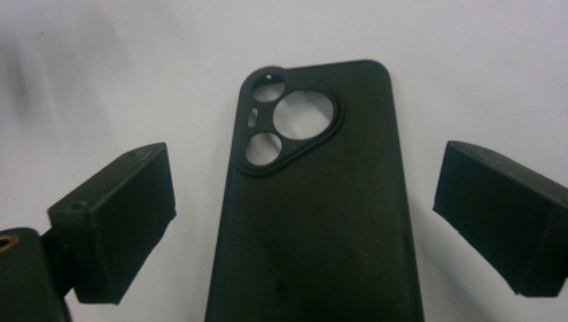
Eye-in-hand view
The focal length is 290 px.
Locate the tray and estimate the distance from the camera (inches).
I can't find the tray in this picture.
